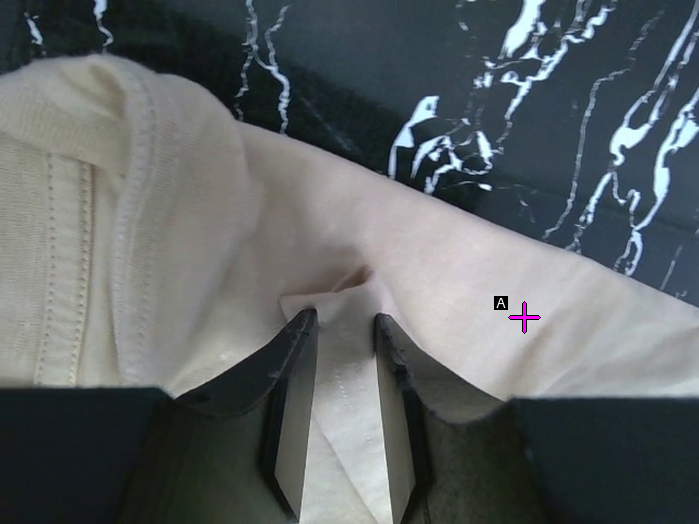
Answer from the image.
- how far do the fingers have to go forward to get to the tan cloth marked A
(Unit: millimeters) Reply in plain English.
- About 34 millimetres along the axis.
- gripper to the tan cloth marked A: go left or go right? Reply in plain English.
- Right for the tan cloth marked A.
